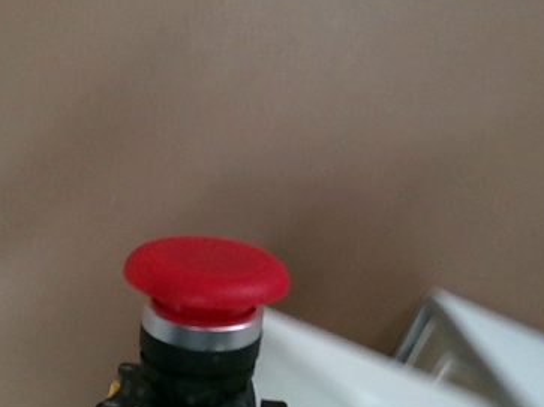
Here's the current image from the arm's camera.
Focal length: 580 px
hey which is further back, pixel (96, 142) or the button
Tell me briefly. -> Comparing the button and pixel (96, 142), the more distant object is pixel (96, 142).
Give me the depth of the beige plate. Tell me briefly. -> The camera can't see the beige plate from here.
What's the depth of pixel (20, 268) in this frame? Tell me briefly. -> Pixel (20, 268) has a depth from the camera of 40.9 cm.
